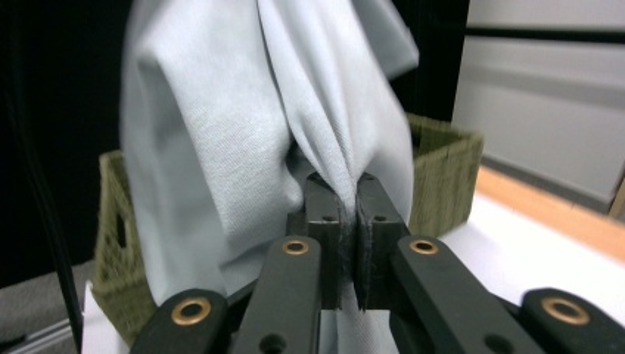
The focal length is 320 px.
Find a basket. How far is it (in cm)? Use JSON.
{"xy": [444, 191], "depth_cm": 34.6}
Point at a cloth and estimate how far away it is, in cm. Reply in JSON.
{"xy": [258, 101], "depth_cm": 9.7}
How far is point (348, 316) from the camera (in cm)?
9.0
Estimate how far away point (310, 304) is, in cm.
5.5
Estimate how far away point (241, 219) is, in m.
0.096
